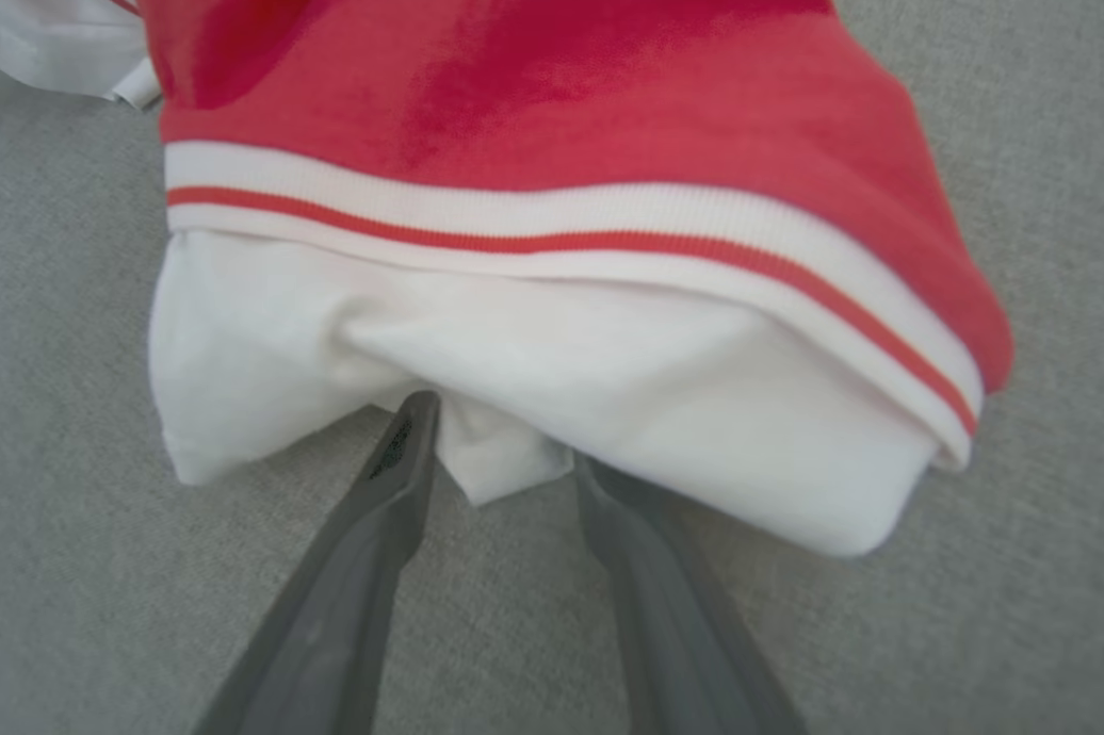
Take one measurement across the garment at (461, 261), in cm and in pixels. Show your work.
Real size ≈ 13.0 cm
Endpoints: (166, 261), (970, 261)
Size in pixels = 970 − 166 = 804 px
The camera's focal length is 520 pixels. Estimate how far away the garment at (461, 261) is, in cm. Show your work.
Distance from the camera = focal length × real size ÷ size in pixels = 520 × 13.0 ÷ 804 = 8.4 cm
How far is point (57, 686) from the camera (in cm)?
10.8
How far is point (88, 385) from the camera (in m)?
0.128
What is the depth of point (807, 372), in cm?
7.0
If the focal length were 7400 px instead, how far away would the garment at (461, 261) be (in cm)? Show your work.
Distance from the camera = focal length × real size ÷ size in pixels = 7400 × 13.0 ÷ 804 = 119.7 cm
